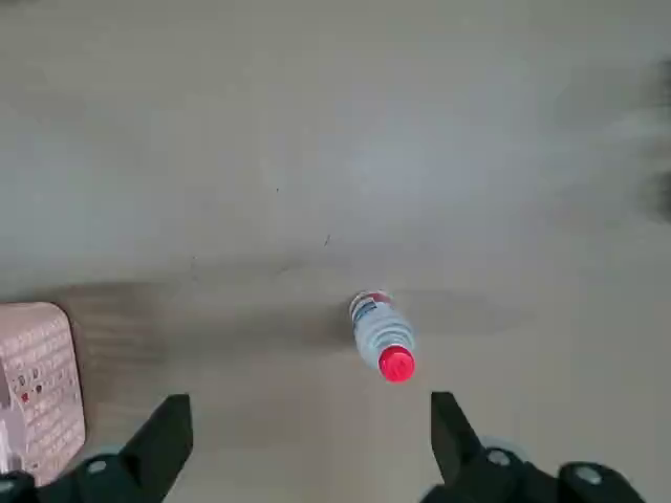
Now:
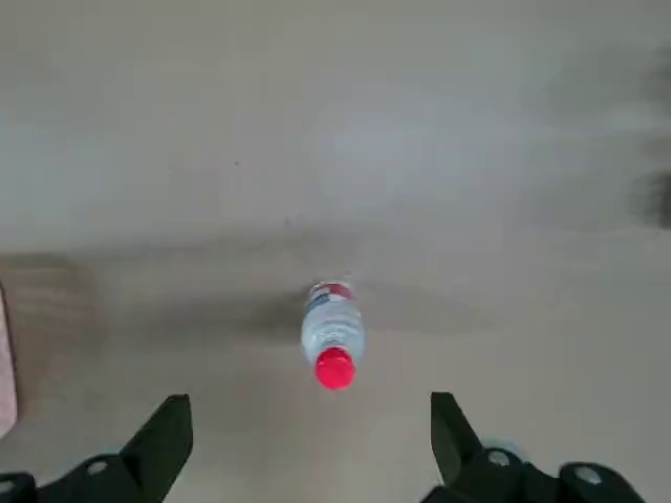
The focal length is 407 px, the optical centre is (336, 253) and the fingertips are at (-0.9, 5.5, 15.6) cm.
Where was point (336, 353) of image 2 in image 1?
[396, 350]
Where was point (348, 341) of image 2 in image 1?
[403, 339]
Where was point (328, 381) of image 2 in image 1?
[392, 376]
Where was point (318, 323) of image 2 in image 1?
[372, 326]
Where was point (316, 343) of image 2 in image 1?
[374, 343]
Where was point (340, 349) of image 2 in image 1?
[399, 346]
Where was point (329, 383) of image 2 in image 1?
[393, 377]
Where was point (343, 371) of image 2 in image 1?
[404, 366]
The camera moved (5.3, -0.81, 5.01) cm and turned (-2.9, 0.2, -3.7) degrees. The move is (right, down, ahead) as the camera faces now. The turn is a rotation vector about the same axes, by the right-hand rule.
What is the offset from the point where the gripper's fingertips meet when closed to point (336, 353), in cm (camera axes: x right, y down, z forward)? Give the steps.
In image 1: (396, 350)
Lens distortion: small
With the camera's turn undone = (396, 350) rotated by (2.9, -0.2, 3.7) degrees = (388, 332)
Parallax in x = 388 - 336 = 52 px
Pixels from centre = 388 - 336 = 52 px
Depth = (focal length × move right - pixels from centre × move ahead) / parallax = (407 × 5.3 - 52 × 5.01) / 52 = (2157.1 - 260.52) / 52 = 1896.58 / 52 = 36.5 cm
Right of the camera = (x - centre x) × depth / focal length = (336 - 336) × 36.5 / 407 = 0.0 cm
Down from the camera = (y - centre y) × depth / focal length = (353 - 253) × 36.5 / 407 = 9.0 cm
Offset = (right, down, depth) - fingertips = (0.0, 9.0, 36.5) - (-0.9, 5.5, 15.6) = (0.9, 3.5, 20.9) cm
Between the fingers? no
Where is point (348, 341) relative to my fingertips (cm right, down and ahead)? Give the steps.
In image 1: (403, 339)
Lens distortion: small
With the camera's turn undone = (403, 339) rotated by (2.9, -0.2, 3.7) degrees = (396, 322)
Parallax in x = 396 - 348 = 48 px
Pixels from centre = 396 - 336 = 60 px
Depth = (focal length × move right - pixels from centre × move ahead) / parallax = (407 × 5.3 - 60 × 5.01) / 48 = (2157.1 - 300.6) / 48 = 1856.5 / 48 = 38.7 cm
Right of the camera = (x - centre x) × depth / focal length = (348 - 336) × 38.7 / 407 = 1.1 cm
Down from the camera = (y - centre y) × depth / focal length = (341 - 253) × 38.7 / 407 = 8.4 cm
Offset = (right, down, depth) - fingertips = (1.1, 8.4, 38.7) - (-0.9, 5.5, 15.6) = (2.0, 2.9, 23.1) cm
Between the fingers? no
